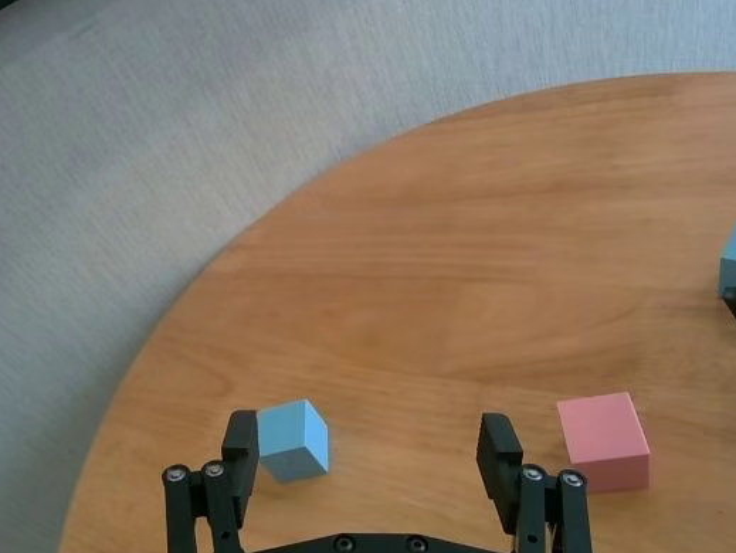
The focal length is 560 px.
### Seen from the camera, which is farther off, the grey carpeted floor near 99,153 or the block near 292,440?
grey carpeted floor

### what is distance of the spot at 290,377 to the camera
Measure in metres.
0.361

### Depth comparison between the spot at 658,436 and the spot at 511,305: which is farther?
spot at 511,305

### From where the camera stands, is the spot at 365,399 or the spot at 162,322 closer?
spot at 365,399

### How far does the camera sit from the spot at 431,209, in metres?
0.435

